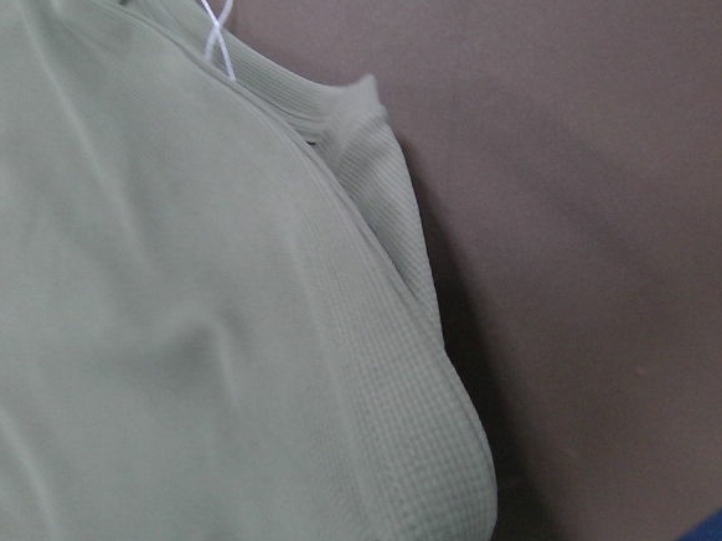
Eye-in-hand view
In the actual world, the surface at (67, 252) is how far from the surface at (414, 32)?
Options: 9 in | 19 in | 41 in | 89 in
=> 9 in
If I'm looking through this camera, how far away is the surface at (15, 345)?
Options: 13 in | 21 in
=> 13 in
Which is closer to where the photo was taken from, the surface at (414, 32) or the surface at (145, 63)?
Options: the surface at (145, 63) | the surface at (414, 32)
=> the surface at (414, 32)
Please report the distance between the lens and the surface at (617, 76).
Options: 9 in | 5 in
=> 9 in
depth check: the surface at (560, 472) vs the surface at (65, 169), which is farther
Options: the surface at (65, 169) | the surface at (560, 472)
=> the surface at (65, 169)
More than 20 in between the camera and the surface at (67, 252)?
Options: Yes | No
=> No
